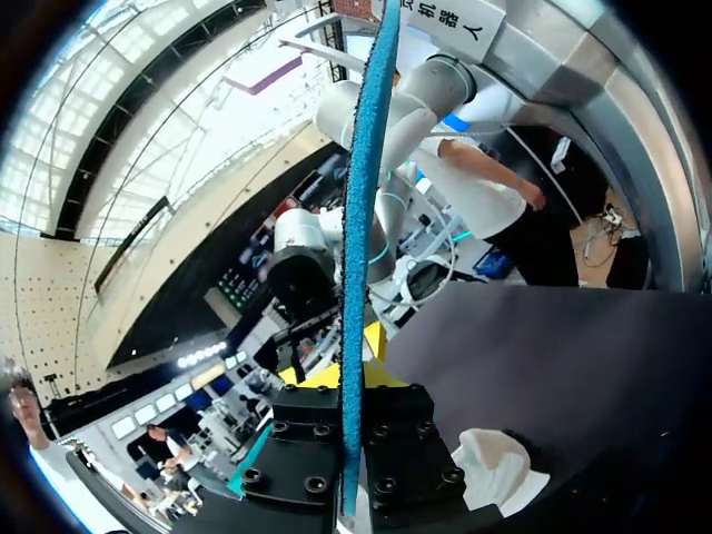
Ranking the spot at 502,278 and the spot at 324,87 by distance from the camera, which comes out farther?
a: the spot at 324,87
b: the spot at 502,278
a
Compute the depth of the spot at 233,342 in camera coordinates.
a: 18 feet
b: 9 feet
a
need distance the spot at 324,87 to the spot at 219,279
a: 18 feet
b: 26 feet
a
